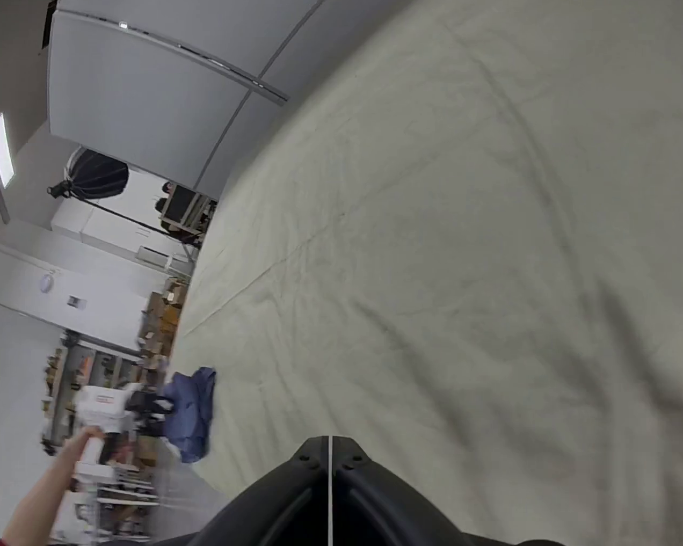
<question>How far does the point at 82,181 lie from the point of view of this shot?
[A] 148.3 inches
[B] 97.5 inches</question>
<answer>B</answer>
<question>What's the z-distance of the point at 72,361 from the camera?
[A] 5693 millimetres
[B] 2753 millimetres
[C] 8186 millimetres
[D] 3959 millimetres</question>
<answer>D</answer>
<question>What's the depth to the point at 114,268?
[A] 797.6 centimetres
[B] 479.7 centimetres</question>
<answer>B</answer>
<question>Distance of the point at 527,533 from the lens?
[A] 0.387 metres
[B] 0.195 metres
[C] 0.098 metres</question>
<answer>C</answer>
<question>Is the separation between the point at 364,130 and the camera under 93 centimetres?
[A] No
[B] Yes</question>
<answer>B</answer>
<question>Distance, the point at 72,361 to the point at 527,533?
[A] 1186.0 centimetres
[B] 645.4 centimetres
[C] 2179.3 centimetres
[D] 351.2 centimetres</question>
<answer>B</answer>
